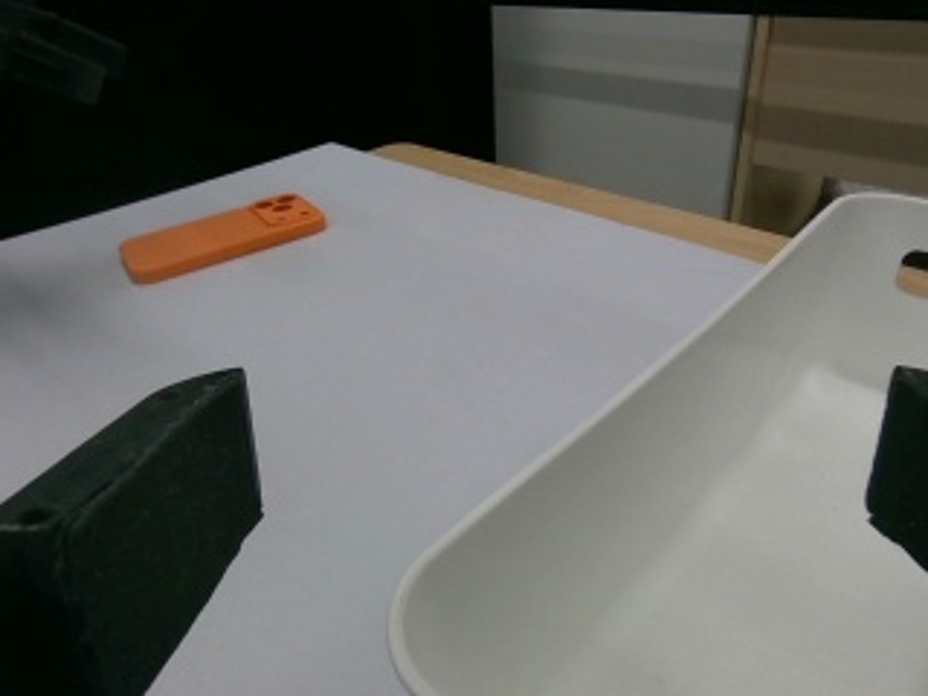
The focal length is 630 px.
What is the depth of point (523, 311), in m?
0.39
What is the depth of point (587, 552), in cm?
18.3
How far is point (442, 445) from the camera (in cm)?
29.5
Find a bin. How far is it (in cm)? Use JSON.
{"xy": [645, 479], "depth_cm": 19.9}
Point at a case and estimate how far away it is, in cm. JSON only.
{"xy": [224, 242], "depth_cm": 48.1}
